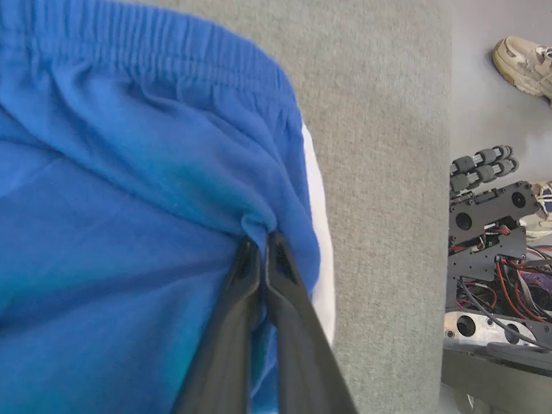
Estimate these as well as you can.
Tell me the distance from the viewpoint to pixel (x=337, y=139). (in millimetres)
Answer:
160 mm
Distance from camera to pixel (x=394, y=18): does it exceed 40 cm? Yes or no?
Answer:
No
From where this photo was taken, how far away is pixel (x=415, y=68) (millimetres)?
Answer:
186 mm
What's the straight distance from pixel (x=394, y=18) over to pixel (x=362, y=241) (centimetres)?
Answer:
16 cm
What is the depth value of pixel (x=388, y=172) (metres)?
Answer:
0.17 m
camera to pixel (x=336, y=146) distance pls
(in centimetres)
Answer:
16 cm
